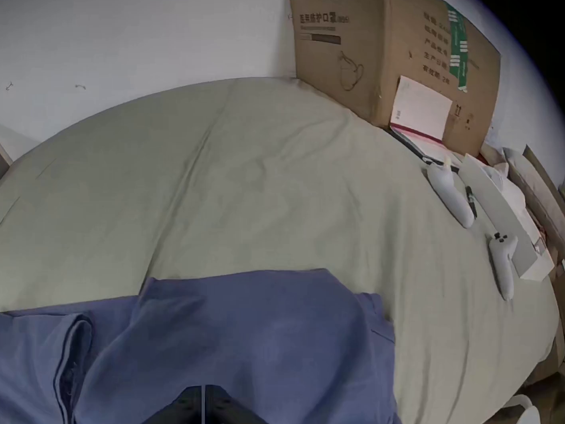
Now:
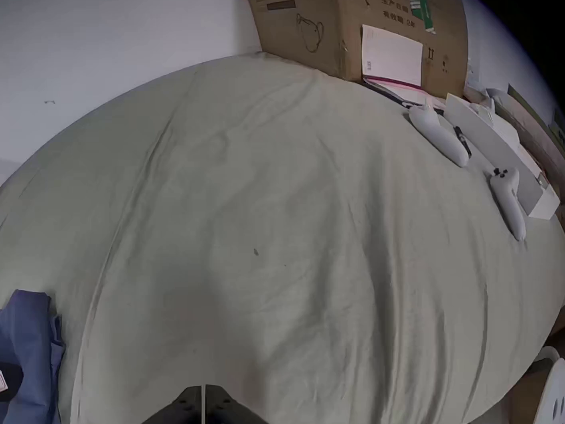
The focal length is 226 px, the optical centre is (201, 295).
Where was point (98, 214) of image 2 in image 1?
[131, 216]
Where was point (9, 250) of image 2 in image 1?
[26, 233]
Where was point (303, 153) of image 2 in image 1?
[332, 196]
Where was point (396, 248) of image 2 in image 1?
[400, 296]
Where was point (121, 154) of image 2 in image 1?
[156, 160]
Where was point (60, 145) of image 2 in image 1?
[86, 135]
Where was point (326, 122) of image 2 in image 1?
[354, 167]
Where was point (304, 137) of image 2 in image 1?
[334, 180]
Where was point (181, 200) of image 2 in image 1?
[219, 221]
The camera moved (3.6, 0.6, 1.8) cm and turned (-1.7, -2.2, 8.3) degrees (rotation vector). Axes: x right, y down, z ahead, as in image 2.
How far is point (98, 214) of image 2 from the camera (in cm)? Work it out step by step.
Same point in image 1: (131, 216)
Lens distortion: too large to triangulate
Depth by eye ≈ 25.6 cm
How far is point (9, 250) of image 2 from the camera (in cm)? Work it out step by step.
Same point in image 1: (26, 233)
Lens distortion: too large to triangulate
Depth by eye ≈ 33.3 cm
